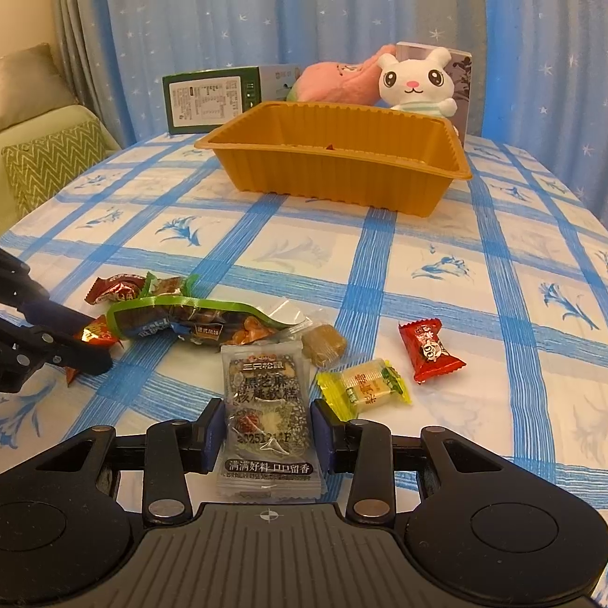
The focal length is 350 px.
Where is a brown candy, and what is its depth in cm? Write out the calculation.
Pixel: (323, 344)
Edge pixels: (305, 327), (338, 361)
Size in the image = √((338 - 305)² + (361 - 327)²) = 47 px
Physical size ≈ 2.7 cm
Distance = focal length · physical size / size in the image = 350 · 2.7 / 47 = 20.1 cm
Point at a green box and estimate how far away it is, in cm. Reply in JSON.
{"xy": [213, 101], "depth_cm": 54.4}
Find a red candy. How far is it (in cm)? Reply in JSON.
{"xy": [429, 349], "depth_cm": 17.7}
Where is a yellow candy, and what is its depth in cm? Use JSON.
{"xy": [365, 386], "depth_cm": 17.0}
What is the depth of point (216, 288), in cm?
25.2
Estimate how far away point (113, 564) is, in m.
0.04
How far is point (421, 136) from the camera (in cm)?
39.2
